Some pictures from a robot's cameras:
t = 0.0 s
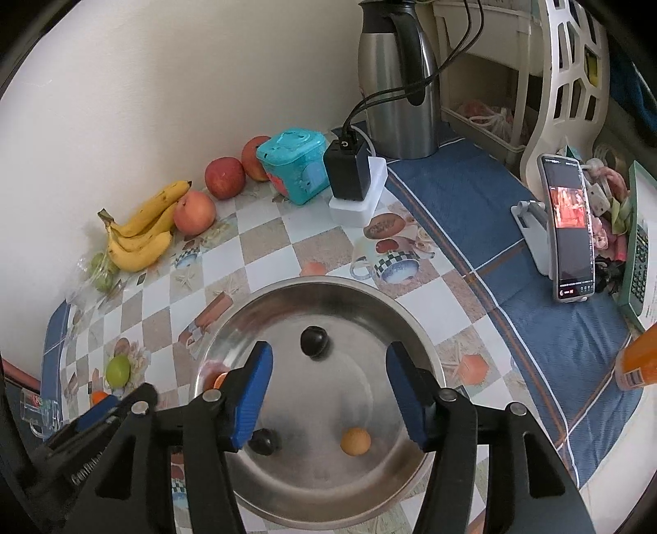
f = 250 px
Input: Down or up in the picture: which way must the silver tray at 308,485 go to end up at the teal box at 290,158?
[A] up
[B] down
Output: A
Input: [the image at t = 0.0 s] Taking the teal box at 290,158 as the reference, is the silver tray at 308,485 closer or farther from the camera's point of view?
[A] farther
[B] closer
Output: B
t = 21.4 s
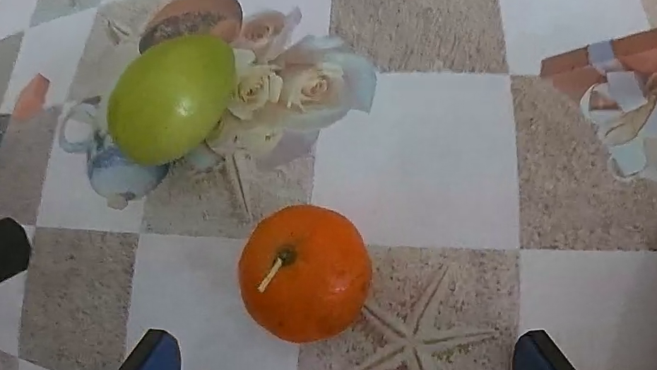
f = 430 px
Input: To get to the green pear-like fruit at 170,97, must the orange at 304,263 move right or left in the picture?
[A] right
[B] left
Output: B
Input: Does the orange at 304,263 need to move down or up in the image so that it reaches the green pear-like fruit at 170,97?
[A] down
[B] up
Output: B
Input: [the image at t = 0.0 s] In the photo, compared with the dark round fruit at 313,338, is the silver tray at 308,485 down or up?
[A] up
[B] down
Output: B
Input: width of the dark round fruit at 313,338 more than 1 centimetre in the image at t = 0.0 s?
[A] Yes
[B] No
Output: A
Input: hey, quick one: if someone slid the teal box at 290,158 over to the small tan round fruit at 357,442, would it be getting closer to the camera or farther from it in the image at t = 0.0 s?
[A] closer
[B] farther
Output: A
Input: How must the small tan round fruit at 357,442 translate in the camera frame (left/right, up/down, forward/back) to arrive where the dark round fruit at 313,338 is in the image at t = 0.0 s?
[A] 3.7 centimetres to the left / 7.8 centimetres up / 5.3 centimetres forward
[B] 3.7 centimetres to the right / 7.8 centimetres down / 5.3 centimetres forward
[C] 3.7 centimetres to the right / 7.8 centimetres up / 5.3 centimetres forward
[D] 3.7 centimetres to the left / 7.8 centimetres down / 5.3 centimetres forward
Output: A
